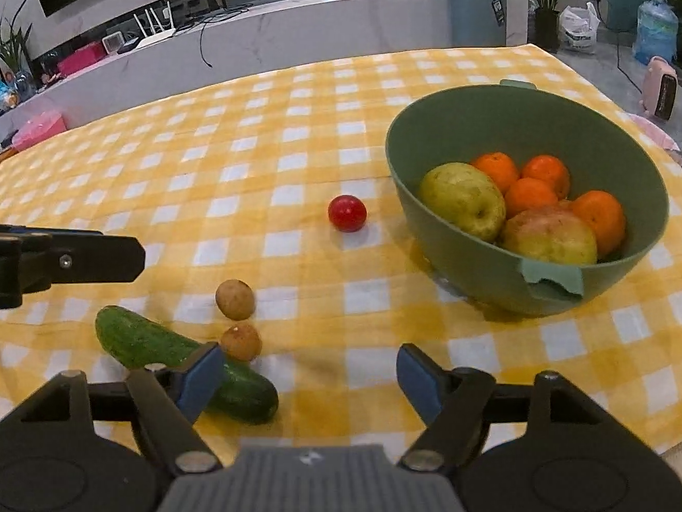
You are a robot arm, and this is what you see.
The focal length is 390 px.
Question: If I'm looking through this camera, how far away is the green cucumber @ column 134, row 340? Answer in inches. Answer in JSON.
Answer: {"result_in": 9.0}

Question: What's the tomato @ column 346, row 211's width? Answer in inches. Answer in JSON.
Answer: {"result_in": 1.2}

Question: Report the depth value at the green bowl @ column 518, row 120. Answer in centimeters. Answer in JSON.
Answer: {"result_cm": 28.2}

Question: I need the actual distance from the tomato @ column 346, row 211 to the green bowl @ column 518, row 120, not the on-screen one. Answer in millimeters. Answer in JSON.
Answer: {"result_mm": 171}

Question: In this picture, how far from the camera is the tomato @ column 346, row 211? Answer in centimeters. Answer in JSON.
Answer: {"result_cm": 29.6}

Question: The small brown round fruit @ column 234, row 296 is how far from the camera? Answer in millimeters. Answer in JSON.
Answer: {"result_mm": 256}

